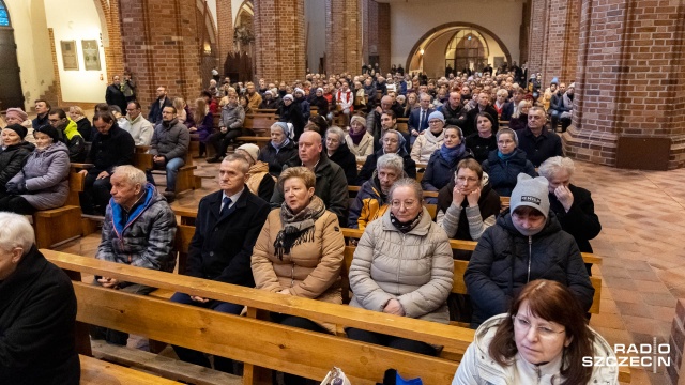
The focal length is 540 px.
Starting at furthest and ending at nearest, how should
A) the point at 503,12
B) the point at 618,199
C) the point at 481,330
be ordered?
the point at 503,12 > the point at 618,199 > the point at 481,330

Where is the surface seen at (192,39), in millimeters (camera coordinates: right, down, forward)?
(-3110, -3176, 11234)

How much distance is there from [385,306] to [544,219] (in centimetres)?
105

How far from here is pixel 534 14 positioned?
23.5 meters

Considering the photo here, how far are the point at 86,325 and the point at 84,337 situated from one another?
0.08 m

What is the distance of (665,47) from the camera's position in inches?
360

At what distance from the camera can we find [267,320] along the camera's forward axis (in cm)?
307

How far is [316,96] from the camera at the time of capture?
15.3m

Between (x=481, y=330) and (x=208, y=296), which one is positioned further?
(x=208, y=296)

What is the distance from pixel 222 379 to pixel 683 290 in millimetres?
4051

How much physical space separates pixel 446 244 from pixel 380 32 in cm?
3102

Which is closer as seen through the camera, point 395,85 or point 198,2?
point 395,85

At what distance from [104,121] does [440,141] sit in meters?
4.45

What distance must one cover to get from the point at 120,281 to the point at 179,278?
893 millimetres

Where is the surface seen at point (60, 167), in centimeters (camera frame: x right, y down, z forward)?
(-318, -28, 612)

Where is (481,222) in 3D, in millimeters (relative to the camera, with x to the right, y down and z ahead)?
(1023, 225, 4008)

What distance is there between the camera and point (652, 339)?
3.98 metres

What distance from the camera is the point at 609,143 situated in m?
9.71

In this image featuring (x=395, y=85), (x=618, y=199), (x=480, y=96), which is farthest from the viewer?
(x=395, y=85)

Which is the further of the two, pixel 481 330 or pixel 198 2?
pixel 198 2

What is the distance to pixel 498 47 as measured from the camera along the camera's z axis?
114 ft

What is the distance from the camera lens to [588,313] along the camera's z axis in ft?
11.1

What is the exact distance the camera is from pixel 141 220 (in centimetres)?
402
